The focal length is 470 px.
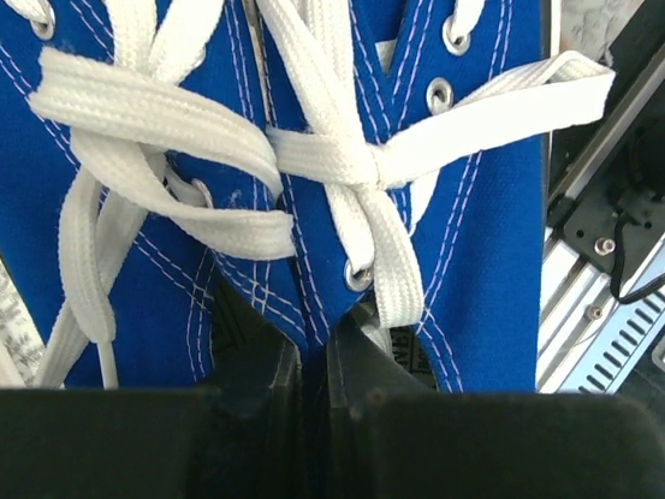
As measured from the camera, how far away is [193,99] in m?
0.08

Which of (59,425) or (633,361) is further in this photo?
(633,361)

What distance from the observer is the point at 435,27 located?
107mm

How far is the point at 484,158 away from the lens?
0.378 ft

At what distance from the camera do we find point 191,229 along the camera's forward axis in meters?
0.09

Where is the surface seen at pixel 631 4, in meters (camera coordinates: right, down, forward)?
(0.246, -0.202, 0.381)

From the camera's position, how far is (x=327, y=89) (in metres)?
0.09

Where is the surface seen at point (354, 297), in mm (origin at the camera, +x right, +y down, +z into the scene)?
(5, 10, 101)

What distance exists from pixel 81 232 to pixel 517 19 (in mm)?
112

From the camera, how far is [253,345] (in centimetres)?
9.6

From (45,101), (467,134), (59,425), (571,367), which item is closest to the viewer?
(59,425)

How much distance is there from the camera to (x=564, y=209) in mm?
375

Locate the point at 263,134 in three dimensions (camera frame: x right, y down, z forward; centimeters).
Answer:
(-1.4, -2.4, 9.6)

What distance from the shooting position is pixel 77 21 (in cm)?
9.4

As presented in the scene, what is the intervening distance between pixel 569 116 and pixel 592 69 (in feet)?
0.06

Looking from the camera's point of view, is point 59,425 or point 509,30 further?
point 509,30

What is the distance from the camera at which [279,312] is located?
97 mm

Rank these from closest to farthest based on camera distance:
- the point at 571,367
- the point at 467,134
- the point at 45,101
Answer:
the point at 45,101 → the point at 467,134 → the point at 571,367

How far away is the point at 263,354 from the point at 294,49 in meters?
0.06

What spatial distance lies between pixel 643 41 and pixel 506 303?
39.8 cm

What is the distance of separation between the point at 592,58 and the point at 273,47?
1.244 ft

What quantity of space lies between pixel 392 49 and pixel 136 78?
57 mm

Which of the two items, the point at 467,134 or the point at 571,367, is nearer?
the point at 467,134
